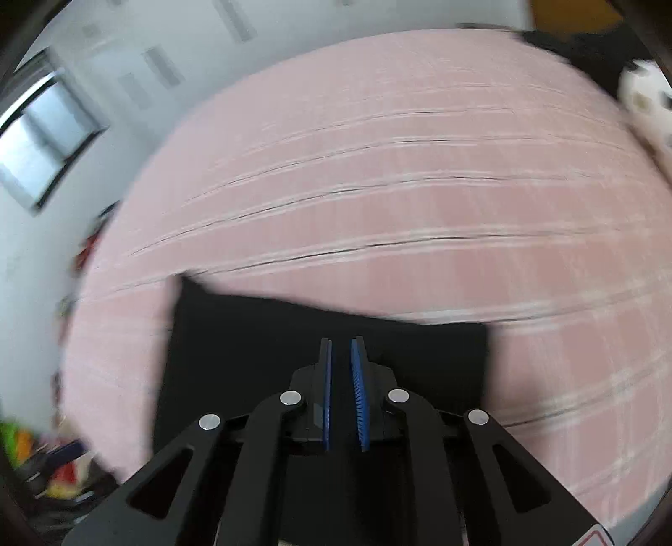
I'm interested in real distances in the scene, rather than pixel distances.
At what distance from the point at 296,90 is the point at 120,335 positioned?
2.353ft

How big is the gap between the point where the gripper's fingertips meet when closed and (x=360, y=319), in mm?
108

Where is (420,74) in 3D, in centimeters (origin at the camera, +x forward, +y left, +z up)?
(43.5, -18.7, 48.0)

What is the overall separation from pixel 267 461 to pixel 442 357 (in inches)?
6.97

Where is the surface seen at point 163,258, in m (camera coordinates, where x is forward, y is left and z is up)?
(0.386, 0.311, 0.043)

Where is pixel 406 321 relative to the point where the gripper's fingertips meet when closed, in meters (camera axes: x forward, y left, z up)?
(0.096, -0.058, 0.003)

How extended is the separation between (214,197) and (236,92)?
0.83m

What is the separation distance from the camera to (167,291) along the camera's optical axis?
349 mm

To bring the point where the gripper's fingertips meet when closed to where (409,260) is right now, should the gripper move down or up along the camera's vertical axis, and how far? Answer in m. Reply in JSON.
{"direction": "up", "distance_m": 0.059}

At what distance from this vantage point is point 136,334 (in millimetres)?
337

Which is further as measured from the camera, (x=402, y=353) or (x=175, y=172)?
(x=175, y=172)

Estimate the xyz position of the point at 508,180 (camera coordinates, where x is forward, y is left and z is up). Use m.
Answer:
(0.252, -0.206, 0.126)

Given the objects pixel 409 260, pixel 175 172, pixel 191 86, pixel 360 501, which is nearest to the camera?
pixel 360 501

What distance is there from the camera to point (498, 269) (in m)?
0.22

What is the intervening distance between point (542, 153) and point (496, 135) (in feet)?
0.25

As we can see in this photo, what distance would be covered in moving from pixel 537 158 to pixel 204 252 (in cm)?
49.9

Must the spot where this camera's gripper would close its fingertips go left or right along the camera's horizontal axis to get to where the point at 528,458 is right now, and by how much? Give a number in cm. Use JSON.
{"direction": "right", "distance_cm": 5.4}

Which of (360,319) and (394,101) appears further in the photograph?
(394,101)

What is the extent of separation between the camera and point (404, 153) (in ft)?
1.04

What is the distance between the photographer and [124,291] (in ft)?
1.32

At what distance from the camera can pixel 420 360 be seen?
203mm

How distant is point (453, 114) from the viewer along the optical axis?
33.3cm

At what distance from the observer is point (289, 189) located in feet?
1.15

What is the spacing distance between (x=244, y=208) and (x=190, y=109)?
2.38 meters

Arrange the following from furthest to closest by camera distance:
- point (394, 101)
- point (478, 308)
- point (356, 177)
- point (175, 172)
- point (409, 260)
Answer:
1. point (175, 172)
2. point (394, 101)
3. point (356, 177)
4. point (409, 260)
5. point (478, 308)

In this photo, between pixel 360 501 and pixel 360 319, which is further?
pixel 360 319

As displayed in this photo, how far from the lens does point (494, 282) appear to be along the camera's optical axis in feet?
0.70
